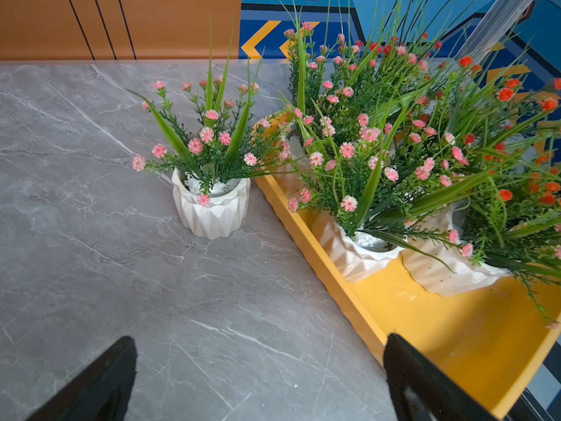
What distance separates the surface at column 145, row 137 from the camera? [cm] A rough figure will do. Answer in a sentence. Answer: The surface at column 145, row 137 is at a depth of 37 centimeters.
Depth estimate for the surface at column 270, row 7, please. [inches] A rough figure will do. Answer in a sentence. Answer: Measured from the camera, the surface at column 270, row 7 is 19 inches away.
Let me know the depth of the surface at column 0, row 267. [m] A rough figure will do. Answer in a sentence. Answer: Relative to the camera, the surface at column 0, row 267 sits at a depth of 0.25 meters.
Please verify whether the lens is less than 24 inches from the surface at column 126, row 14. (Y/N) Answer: Y
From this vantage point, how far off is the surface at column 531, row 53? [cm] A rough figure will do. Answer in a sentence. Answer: The range from the camera to the surface at column 531, row 53 is 59 centimeters.
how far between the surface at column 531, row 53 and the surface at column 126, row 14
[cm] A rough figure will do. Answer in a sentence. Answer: As the crow flies, the surface at column 531, row 53 to the surface at column 126, row 14 is 83 centimeters.
